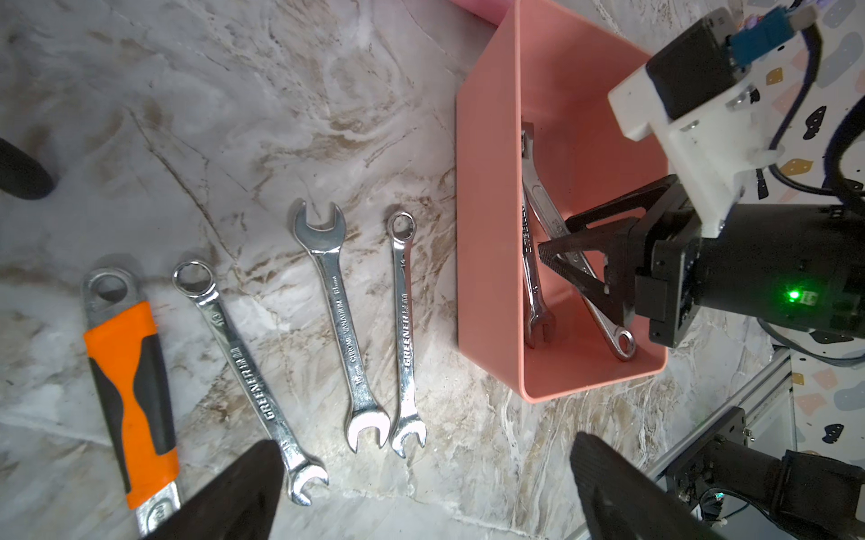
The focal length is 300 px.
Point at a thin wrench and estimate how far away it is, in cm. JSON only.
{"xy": [304, 467], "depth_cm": 20.5}
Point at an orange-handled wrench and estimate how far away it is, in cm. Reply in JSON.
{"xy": [121, 338], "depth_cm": 15.8}
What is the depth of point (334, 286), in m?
0.210
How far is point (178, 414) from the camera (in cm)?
17.8
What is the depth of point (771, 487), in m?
0.375
